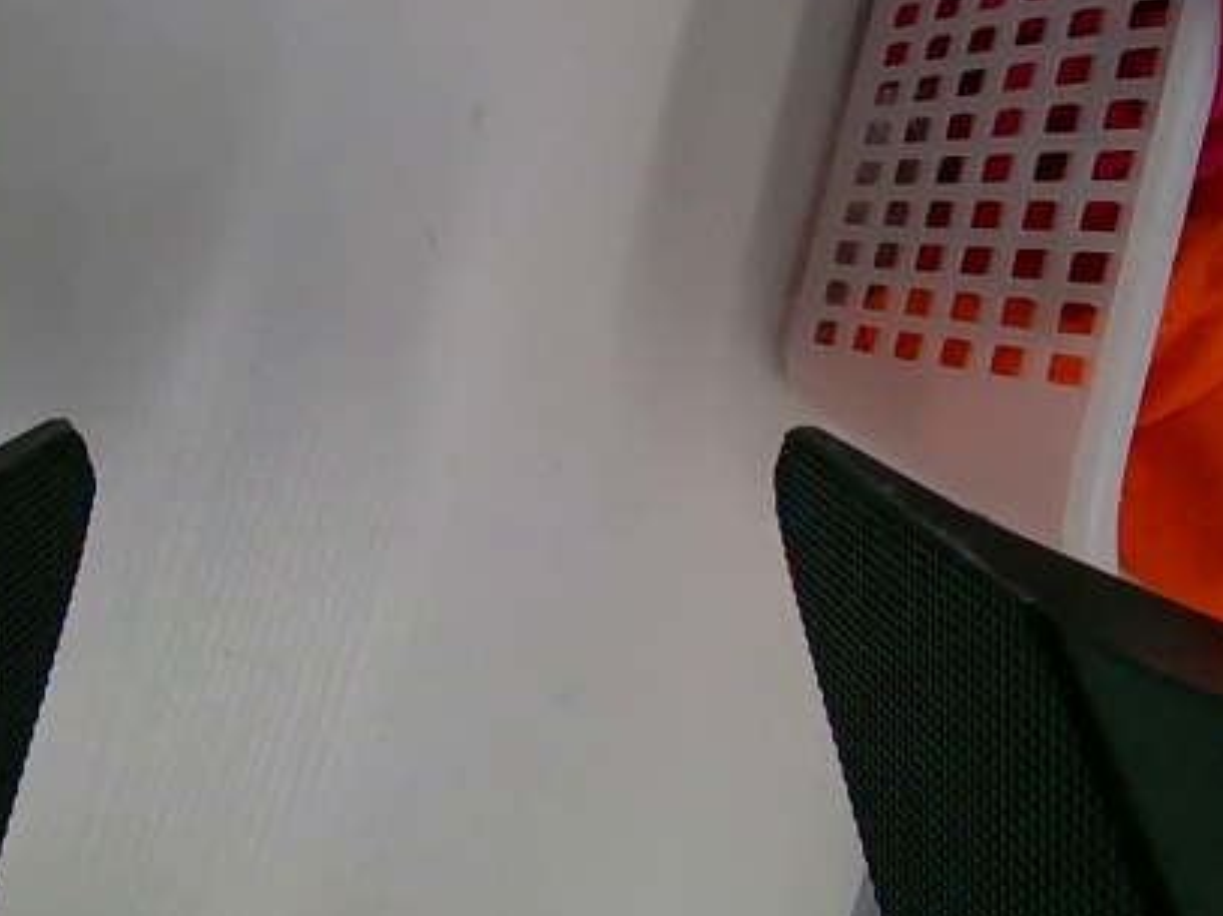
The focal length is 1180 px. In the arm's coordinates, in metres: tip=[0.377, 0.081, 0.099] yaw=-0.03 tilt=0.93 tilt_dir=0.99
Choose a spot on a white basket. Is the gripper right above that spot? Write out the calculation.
White basket: pixel (987, 277)
Going straight down, the gripper lands at: (175, 359)
Gap right in the picture ≈ 0.156 m
Gap up in the picture ≈ 0.013 m
Picture right, in the arm's axes = (cos(yaw), sin(yaw)) = (cos(-0.03), sin(-0.03)) = (1.000, -0.030)
Picture up, in the arm's axes = (-sin(yaw), cos(yaw)) = (0.030, 1.000)
Move = gap right × picture right + gap up × picture up = 0.156 × (1.000, -0.030) + 0.013 × (0.030, 1.000) = (0.156, 0.008) m
New position = tip + move = (0.377, 0.081) + (0.156, 0.008) = (0.533, 0.089) m
Length of the move = √(0.156² + 0.008²) = 0.156 m
Lined up (within 0.02 m)? 0.156 ≥ 0.02, so no
